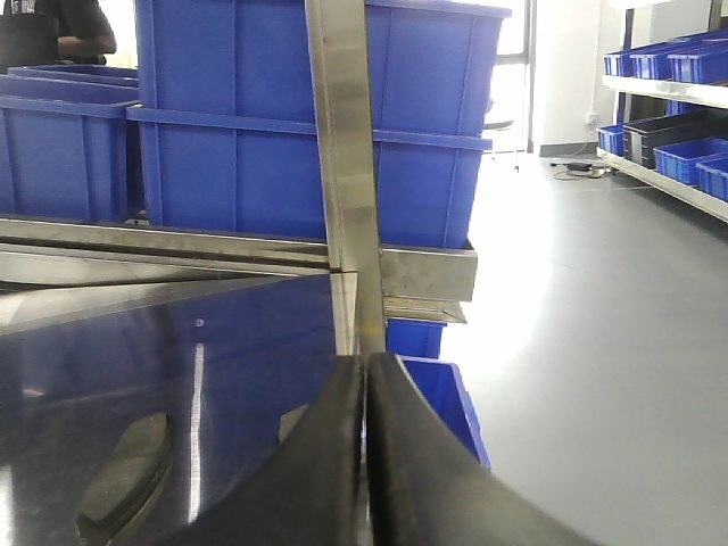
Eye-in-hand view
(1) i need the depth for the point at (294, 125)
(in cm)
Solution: ~71.7 centimeters.
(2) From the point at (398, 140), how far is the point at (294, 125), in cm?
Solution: ~13.6 centimeters.
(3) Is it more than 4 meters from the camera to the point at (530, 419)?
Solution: No.
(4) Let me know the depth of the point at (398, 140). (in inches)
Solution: ~28.7 inches.
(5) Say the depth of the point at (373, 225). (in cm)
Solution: ~67.8 centimeters.
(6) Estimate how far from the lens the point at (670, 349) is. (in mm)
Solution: ~2076 millimeters.
